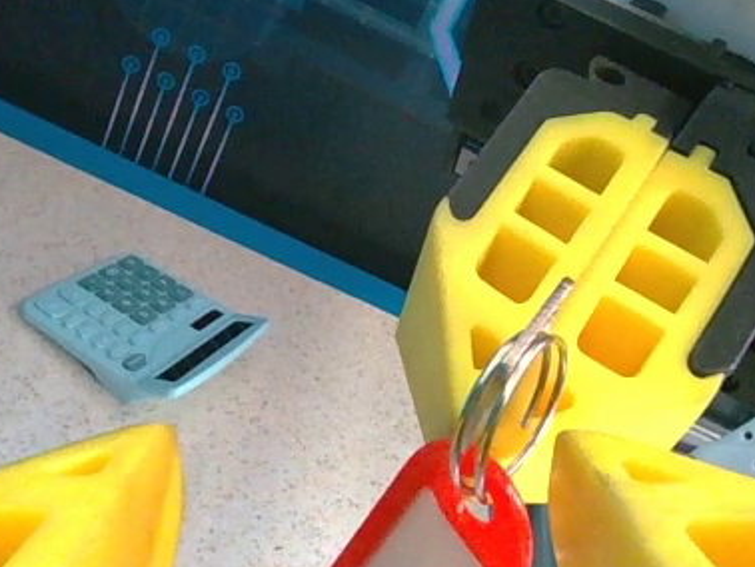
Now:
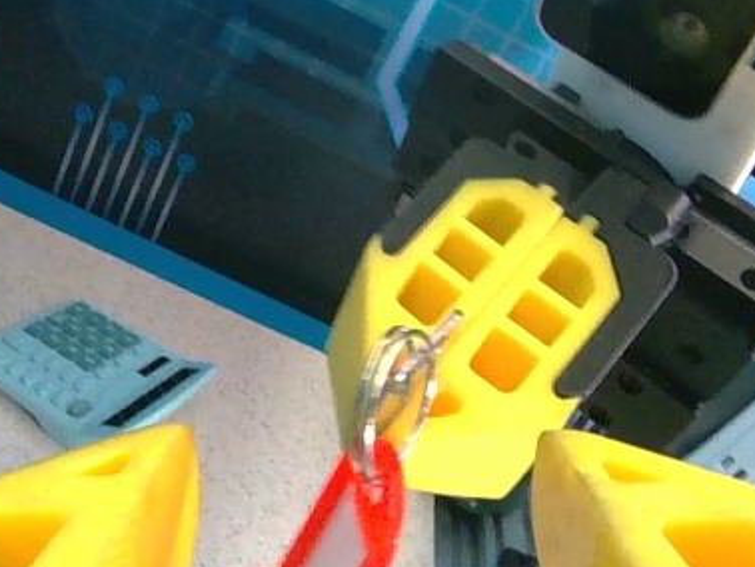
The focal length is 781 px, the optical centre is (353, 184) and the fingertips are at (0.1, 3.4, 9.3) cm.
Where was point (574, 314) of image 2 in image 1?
[700, 269]
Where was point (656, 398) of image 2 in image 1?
out of view
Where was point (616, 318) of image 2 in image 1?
[754, 268]
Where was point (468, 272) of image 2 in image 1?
[560, 231]
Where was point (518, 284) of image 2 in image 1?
[625, 239]
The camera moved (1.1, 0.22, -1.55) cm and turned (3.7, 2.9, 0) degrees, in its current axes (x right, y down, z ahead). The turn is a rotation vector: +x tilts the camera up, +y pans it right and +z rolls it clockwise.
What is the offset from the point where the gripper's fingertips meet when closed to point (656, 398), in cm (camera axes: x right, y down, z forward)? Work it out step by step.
Same point in image 1: out of view, so can't triangulate
Estimated depth ≈ 18.9 cm
Right of the camera = (x - centre x) × depth / focal length = (656 - 353) × 18.9 / 781 = 7.3 cm
Down from the camera = (y - centre y) × depth / focal length = (398 - 184) × 18.9 / 781 = 5.2 cm
From the fingertips = (right, down, depth) - fingertips = (7.3, 5.2, 18.9) - (0.1, 3.4, 9.3) = (7.2, 1.8, 9.6) cm
Between the fingers? no
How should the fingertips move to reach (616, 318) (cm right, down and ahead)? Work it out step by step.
Same point in image 1: (754, 268)
Lens distortion: small
With the camera's turn undone = (754, 268) rotated by (-3.7, -2.9, 0) degrees = (709, 317)
Parallax in x = 709 - 616 = 93 px
Pixels from centre = 709 - 353 = 356 px
Depth = (focal length × move right - pixels from centre × move ahead) / parallax = (781 × 1.1 - 356 × (-1.55)) / 93 = (859.1 - (-551.8)) / 93 = 1410.9 / 93 = 15.2 cm
Right of the camera = (x - centre x) × depth / focal length = (616 - 353) × 15.2 / 781 = 5.1 cm
Down from the camera = (y - centre y) × depth / focal length = (318 - 184) × 15.2 / 781 = 2.6 cm
From the fingertips = (right, down, depth) - fingertips = (5.1, 2.6, 15.2) - (0.1, 3.4, 9.3) = (5.0, -0.8, 5.9) cm
Between the fingers? no
